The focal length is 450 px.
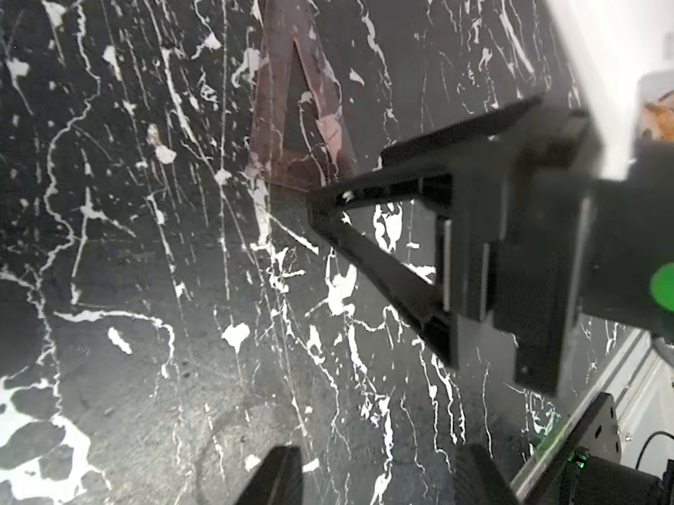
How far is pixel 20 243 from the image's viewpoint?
0.151 metres

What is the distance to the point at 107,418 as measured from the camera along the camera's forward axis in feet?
0.546

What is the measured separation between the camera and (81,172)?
0.159 metres

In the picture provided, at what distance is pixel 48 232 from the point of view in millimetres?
154

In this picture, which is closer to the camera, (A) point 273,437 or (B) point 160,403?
(B) point 160,403

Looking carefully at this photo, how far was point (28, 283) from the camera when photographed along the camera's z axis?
0.499 ft

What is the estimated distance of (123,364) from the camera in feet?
0.555

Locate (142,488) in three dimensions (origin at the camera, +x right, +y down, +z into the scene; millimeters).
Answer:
(-68, 78, 174)

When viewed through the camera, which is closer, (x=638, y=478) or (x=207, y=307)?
(x=207, y=307)

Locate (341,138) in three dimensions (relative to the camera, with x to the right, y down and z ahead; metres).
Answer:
(0.003, -0.055, 0.226)

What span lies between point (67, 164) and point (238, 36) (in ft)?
0.273

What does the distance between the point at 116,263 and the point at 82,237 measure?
0.044ft

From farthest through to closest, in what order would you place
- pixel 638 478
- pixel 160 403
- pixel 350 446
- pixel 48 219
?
pixel 638 478 > pixel 350 446 > pixel 160 403 > pixel 48 219

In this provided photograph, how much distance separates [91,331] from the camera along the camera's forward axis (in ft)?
0.534

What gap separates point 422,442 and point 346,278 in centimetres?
10.9

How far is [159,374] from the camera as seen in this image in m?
0.177

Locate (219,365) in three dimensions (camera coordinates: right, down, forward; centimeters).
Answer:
(-4.6, 4.2, 19.0)

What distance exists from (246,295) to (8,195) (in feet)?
0.282

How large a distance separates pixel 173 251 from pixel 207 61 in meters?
0.073

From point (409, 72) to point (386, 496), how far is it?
0.223m

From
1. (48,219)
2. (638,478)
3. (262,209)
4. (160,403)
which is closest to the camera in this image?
(48,219)

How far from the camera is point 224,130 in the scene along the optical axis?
0.619ft

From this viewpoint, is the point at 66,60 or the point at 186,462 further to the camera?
the point at 186,462
